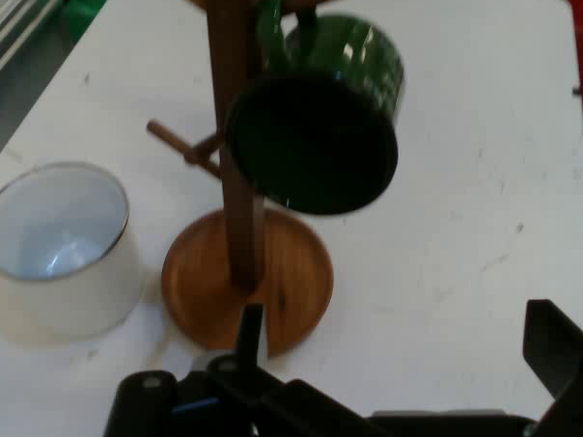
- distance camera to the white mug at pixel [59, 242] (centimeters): 52.1
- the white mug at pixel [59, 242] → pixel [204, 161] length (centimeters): 22.4
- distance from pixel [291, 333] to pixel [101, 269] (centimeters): 15.9
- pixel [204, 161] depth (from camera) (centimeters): 36.6
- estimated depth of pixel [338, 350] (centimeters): 49.0
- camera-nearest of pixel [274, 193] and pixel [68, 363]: pixel [274, 193]
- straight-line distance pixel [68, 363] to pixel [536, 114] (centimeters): 55.1
